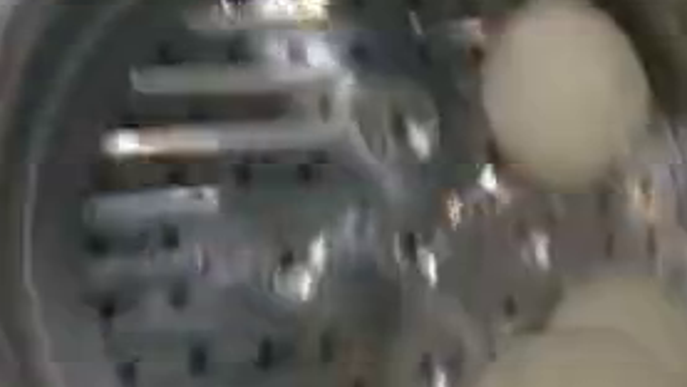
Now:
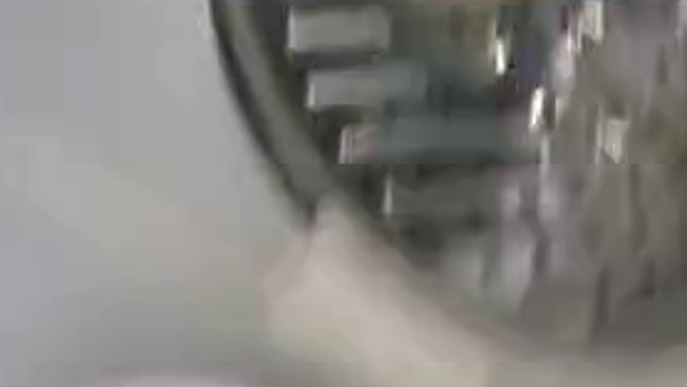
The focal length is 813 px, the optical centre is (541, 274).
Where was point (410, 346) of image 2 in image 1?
out of view
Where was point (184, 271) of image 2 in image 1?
out of view
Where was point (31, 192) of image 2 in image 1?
out of view
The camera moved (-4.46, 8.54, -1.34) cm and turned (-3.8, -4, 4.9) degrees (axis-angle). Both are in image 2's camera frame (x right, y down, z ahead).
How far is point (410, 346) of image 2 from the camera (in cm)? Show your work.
Same point in image 1: out of view, so can't triangulate
Depth ≈ 28.0 cm
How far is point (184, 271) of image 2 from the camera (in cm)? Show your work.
Same point in image 1: out of view, so can't triangulate
Depth ≈ 43.8 cm
